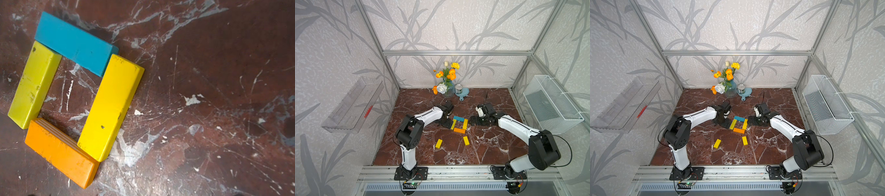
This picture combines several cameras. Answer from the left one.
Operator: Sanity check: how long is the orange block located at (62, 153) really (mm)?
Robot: Looks like 90 millimeters.
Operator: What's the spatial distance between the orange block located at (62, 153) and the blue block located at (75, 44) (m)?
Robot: About 0.103 meters.
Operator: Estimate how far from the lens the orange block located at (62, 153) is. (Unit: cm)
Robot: About 19.7 centimeters.
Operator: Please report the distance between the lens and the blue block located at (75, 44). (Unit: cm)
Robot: 18.6 centimeters from the camera.
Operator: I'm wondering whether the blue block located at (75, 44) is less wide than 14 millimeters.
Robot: No.
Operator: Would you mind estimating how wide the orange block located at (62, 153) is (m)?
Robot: Best guess: 0.032 meters.
